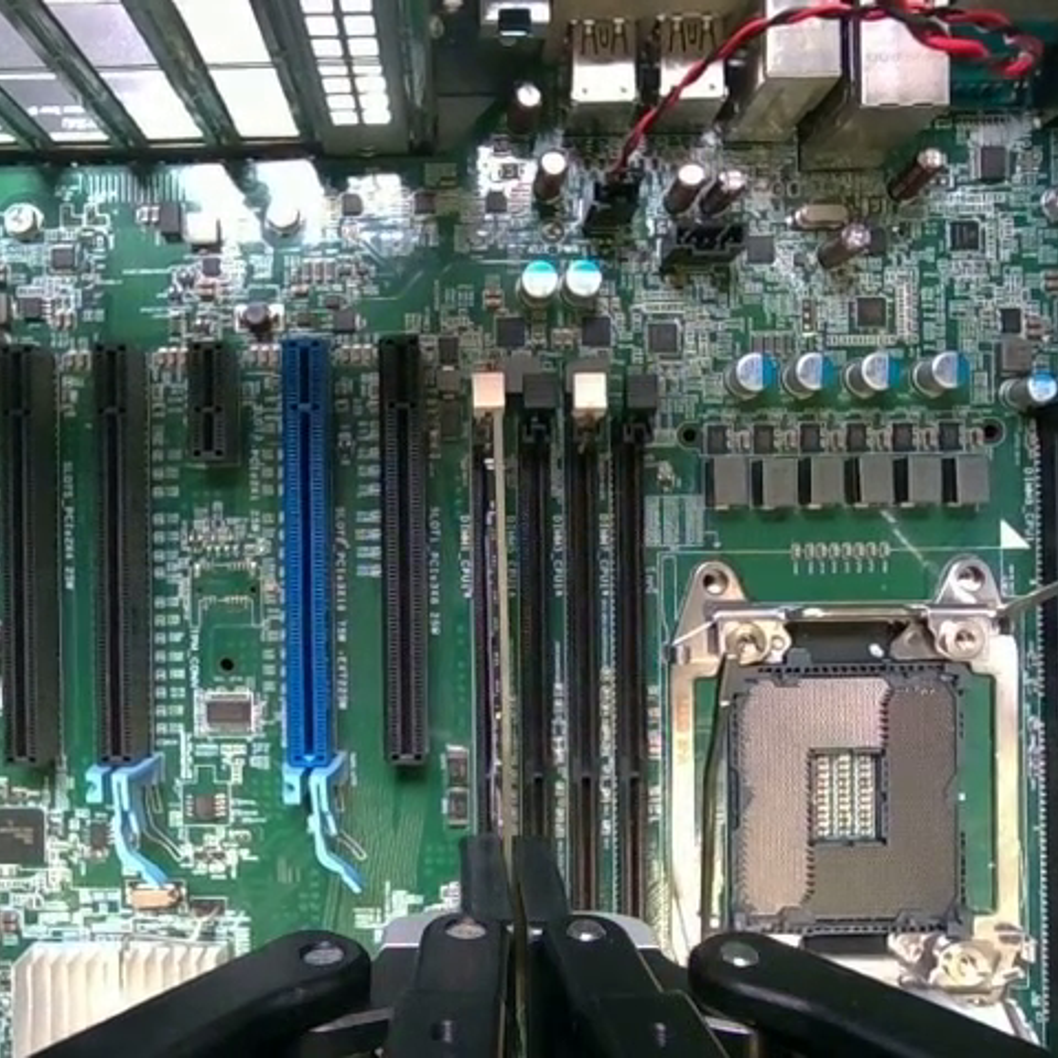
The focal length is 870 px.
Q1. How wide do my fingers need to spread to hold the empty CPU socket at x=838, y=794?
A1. roughly 4.8 centimeters

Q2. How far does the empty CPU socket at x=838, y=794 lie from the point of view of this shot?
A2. roughly 18.8 centimeters

